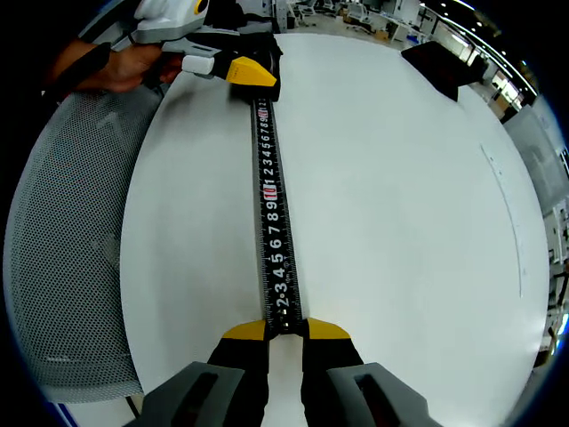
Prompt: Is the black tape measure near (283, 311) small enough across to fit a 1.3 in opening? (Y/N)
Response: Y

